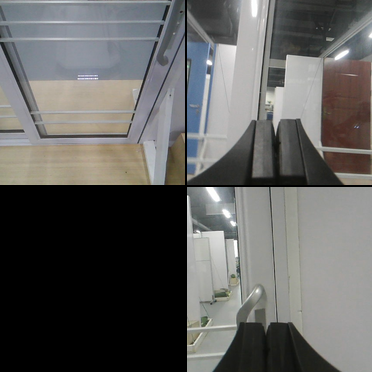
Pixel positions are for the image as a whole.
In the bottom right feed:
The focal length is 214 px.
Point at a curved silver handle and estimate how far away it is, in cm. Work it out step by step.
Position in the image: (252, 301)
Edge pixels: (236, 324), (261, 285)
Size in pixels = sqrt((261 - 236)**2 + (324 - 285)**2) = 46 px
Actual size ~ 10.4 cm
Depth = focal length * actual size / size in pixels = 214 * 10.4 / 46 = 48.4 cm
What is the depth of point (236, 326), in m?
0.52
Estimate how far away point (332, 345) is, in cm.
54.8
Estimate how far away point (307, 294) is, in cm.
52.8
